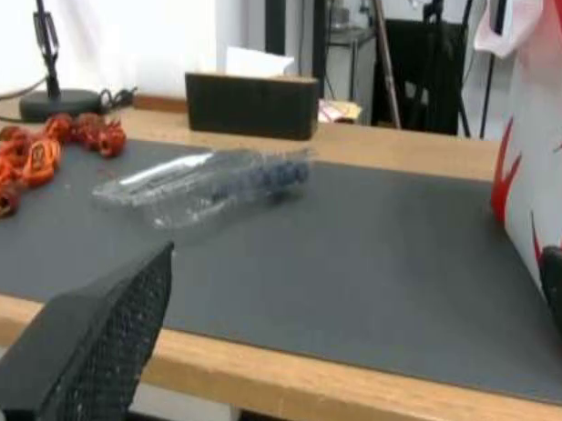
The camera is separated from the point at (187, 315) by 351 mm.
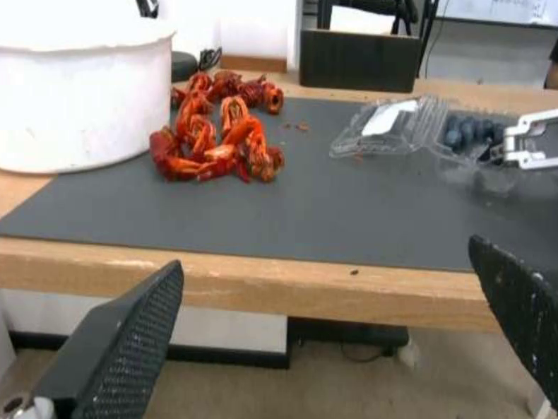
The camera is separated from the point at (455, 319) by 220 mm.
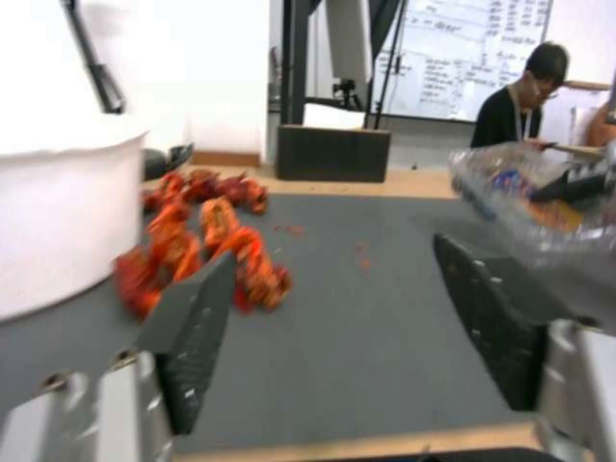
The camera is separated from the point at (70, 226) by 212 mm.
